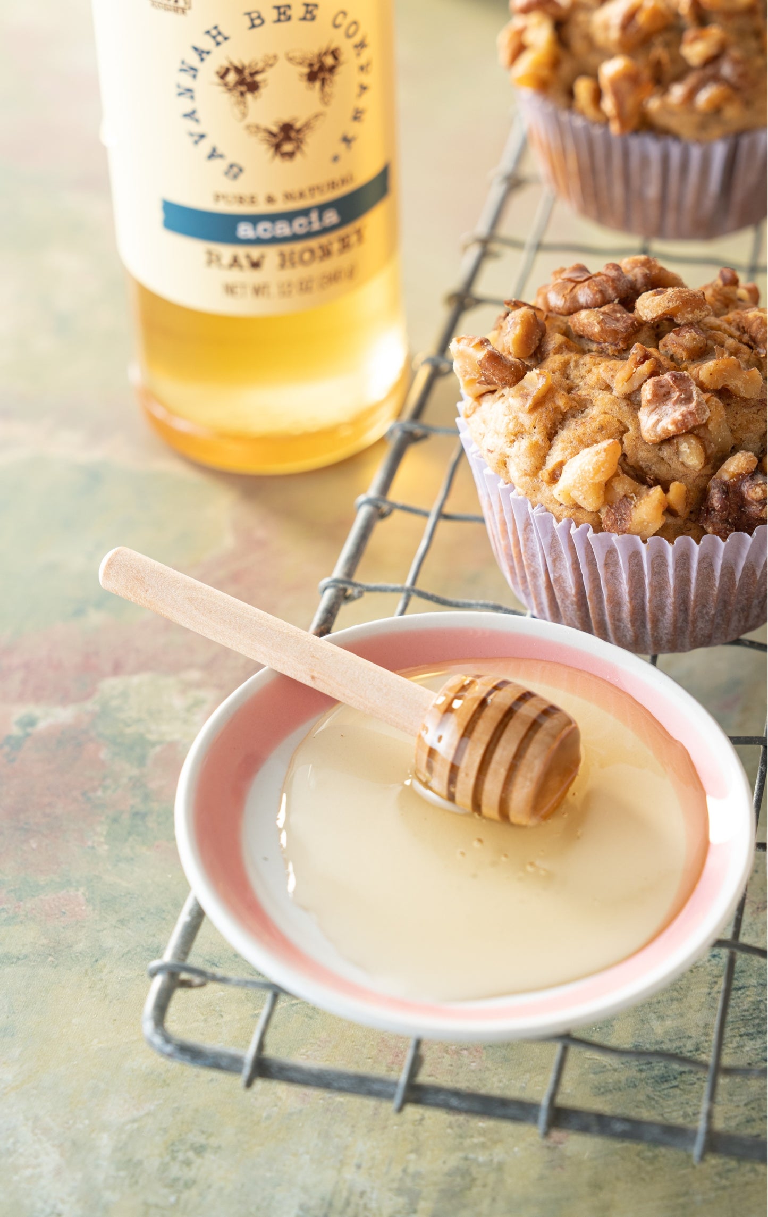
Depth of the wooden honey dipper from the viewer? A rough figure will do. 0.34 metres.
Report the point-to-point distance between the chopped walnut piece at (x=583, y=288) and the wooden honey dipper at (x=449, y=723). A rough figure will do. 0.10 metres.
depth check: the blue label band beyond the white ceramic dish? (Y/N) Y.
